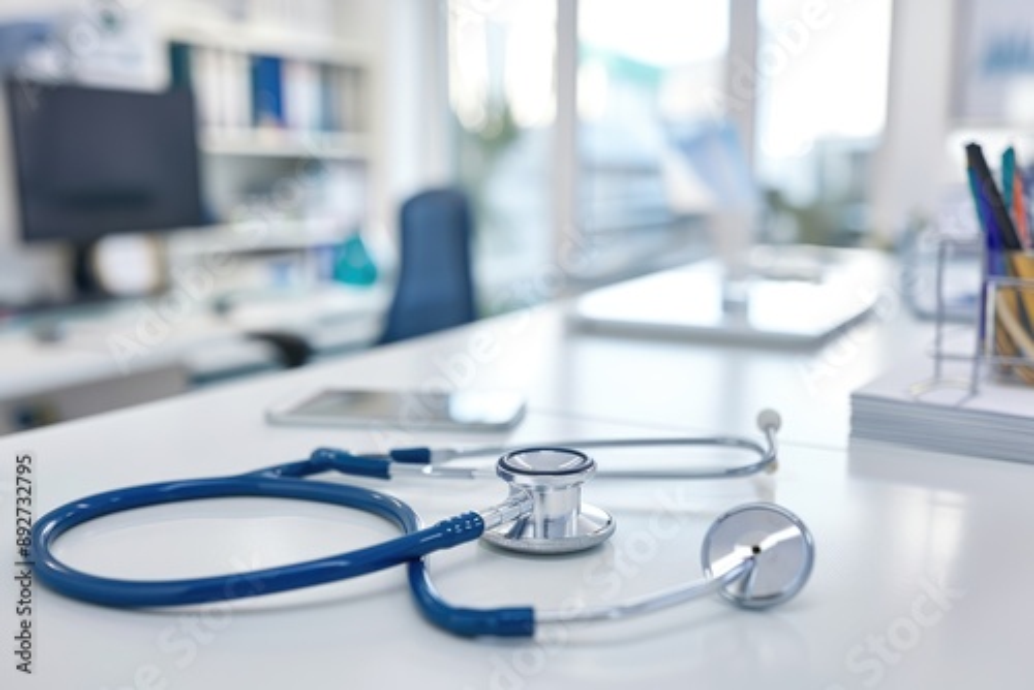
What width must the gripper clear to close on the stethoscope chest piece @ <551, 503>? 4.3 cm.
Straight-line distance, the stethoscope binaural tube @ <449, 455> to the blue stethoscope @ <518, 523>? 8.1 cm.
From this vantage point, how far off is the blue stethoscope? 51.2 cm.
